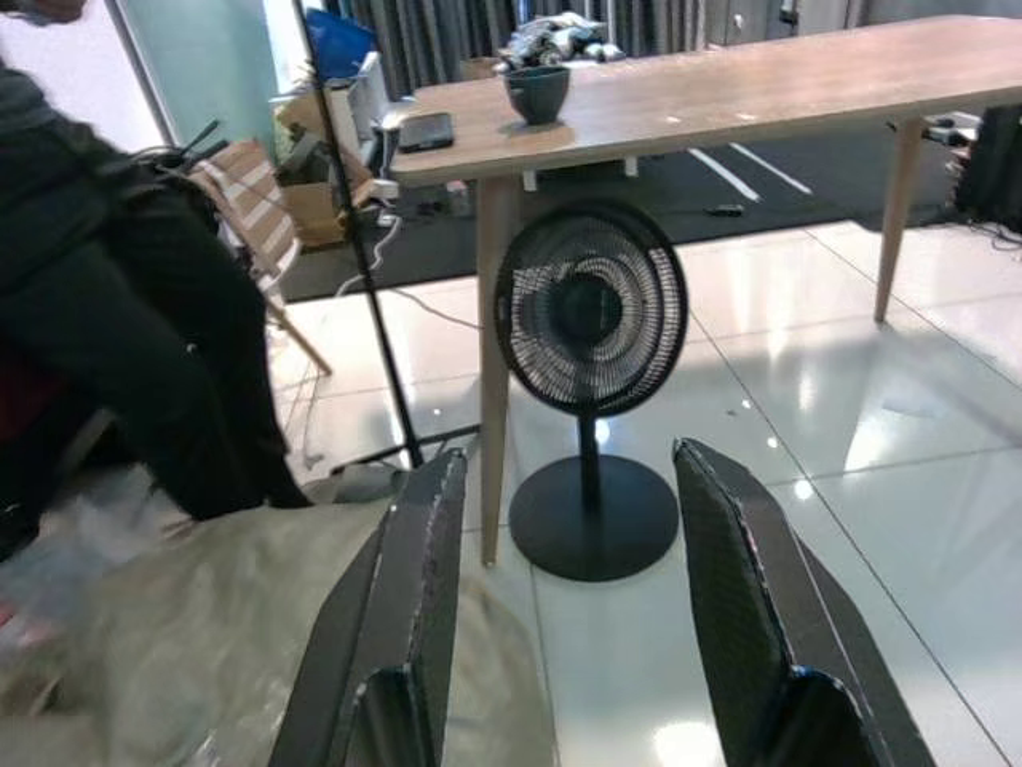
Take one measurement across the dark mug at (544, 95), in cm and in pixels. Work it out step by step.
True span ≈ 7.5 cm
Opposite edges: (508, 95), (566, 95)
Span in the image = 566 - 508 = 58 px
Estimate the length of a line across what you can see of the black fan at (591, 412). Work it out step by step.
True span ≈ 58.3 cm
Opposite edges: (591, 202), (591, 580)
Span in the image = 580 - 202 = 378 px
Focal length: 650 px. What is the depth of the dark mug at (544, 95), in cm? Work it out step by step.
Depth = focal length × true span / span in the image = 650 × 7.5 / 58 = 84.1 cm
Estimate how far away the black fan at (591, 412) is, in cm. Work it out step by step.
Depth = focal length × true span / span in the image = 650 × 58.3 / 378 = 100.3 cm
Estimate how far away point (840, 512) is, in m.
1.093
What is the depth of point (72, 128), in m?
0.847
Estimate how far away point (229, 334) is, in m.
0.982
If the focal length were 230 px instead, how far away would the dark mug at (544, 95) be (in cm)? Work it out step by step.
Depth = focal length × true span / span in the image = 230 × 7.5 / 58 = 29.7 cm
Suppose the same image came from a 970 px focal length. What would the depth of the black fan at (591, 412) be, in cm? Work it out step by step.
Depth = focal length × true span / span in the image = 970 × 58.3 / 378 = 149.6 cm
